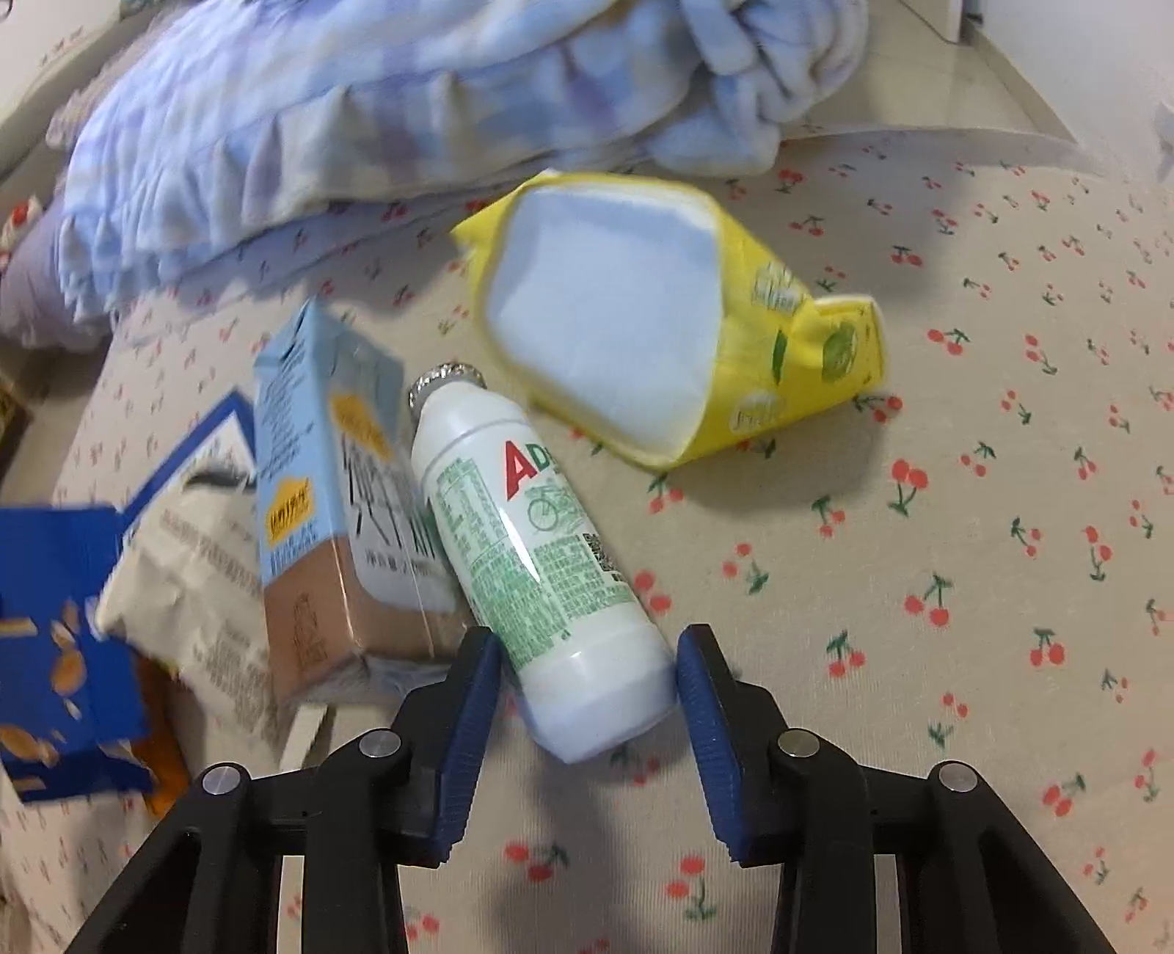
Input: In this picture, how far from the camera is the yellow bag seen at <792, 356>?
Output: About 0.105m from the camera.
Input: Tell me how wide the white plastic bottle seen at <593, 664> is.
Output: I'd say 0.034m.
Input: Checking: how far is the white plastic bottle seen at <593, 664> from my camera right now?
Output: About 0.101m from the camera.
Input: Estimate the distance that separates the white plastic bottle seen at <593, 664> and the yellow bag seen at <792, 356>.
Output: Looks like 0.078m.
